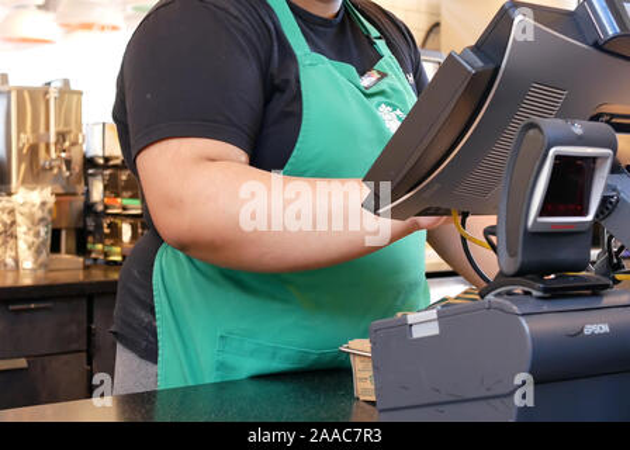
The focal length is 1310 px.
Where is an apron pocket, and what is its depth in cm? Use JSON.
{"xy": [267, 357], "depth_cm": 156.7}
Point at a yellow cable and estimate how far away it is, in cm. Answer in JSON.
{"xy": [466, 234], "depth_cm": 138.8}
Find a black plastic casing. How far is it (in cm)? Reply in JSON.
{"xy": [521, 200], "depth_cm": 117.3}
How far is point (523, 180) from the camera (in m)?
1.170
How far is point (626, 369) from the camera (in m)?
1.204
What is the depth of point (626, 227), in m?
1.273
